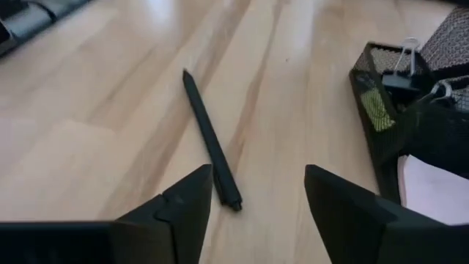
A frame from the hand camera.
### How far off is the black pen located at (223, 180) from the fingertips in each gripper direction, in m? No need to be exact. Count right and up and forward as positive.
(-0.02, -0.03, 0.04)

